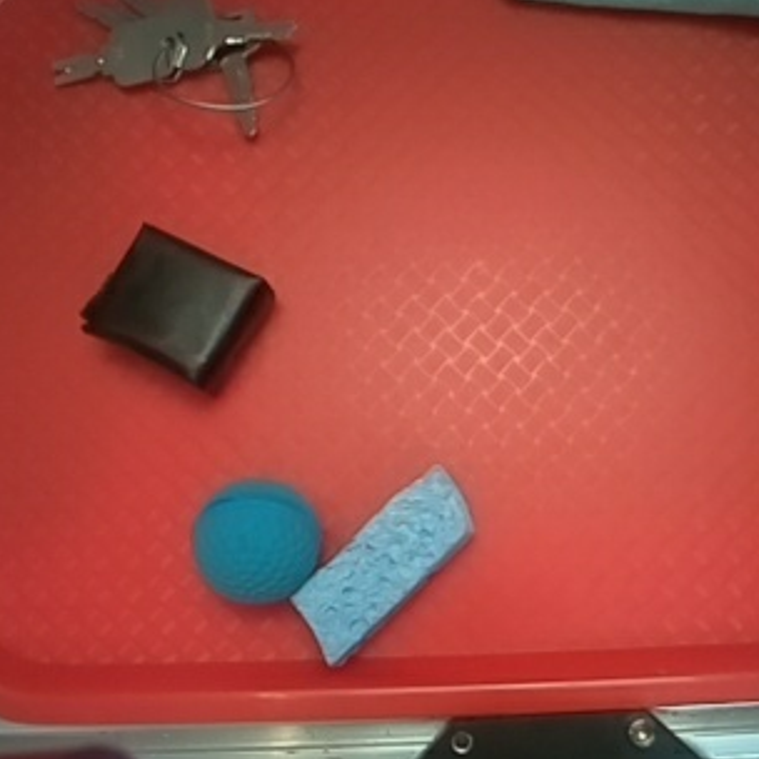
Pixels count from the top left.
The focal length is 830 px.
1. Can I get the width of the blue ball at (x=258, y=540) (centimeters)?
4.1 cm
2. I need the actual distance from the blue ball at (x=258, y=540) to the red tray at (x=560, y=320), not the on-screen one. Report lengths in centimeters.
12.6 cm
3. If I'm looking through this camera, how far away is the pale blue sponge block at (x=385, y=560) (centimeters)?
26.1 cm
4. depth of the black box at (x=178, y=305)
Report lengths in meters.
0.258 m
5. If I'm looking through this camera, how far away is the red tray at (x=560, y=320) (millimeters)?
286 mm
